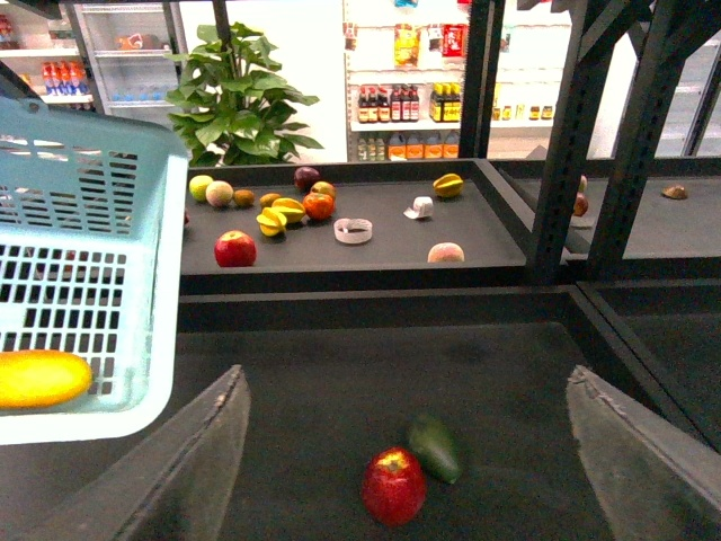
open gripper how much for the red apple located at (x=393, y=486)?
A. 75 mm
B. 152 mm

A

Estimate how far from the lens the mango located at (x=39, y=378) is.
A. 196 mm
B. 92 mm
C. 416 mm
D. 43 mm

C

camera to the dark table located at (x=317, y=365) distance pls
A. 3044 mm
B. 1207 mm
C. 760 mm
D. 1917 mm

C

